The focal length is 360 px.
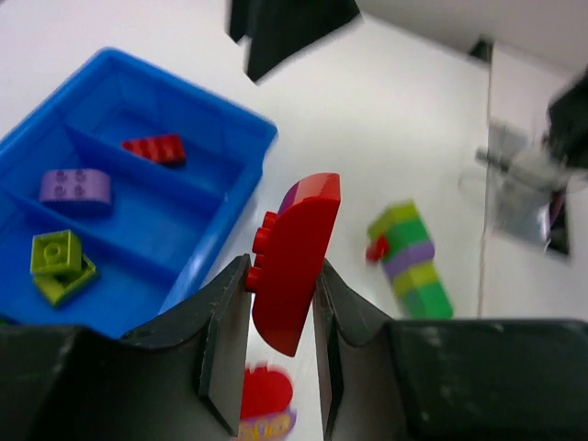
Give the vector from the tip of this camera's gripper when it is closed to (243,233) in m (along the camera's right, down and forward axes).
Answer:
(-0.052, -0.004, 0.250)

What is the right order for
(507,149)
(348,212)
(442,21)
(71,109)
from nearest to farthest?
(71,109)
(348,212)
(507,149)
(442,21)

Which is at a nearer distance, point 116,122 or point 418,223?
point 418,223

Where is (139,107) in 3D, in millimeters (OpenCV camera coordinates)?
(-184, -132, 416)

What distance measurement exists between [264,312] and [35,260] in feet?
0.877

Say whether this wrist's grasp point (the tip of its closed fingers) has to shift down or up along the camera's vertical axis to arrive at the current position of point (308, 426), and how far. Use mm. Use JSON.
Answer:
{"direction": "down", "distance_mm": 168}

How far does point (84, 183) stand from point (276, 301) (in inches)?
11.60

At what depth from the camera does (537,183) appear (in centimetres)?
47.0

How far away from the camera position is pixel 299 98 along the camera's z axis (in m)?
0.505

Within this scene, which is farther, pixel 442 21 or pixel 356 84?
pixel 442 21

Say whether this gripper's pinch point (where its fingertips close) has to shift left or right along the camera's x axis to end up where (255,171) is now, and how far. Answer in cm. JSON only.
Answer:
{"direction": "left", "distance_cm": 3.3}

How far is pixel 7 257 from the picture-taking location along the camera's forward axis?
1.092 ft

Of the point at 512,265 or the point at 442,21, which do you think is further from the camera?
the point at 442,21

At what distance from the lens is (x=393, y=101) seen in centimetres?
54.3

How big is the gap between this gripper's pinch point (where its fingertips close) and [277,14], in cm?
15.2

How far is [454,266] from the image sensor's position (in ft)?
1.437

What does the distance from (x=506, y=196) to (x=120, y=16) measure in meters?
0.595

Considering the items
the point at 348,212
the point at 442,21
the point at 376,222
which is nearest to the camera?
the point at 376,222

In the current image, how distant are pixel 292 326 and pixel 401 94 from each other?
0.509m

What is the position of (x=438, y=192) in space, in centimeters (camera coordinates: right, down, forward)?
(19.1, -3.8, 48.5)

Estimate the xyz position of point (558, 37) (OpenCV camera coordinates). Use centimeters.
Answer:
(45.0, -31.7, 61.5)

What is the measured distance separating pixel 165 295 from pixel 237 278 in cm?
26.1

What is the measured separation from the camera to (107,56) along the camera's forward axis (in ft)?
1.185

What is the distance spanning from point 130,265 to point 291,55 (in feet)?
0.813

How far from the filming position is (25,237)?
0.344 metres

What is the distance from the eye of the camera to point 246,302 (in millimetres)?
123

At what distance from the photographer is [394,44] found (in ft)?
1.983
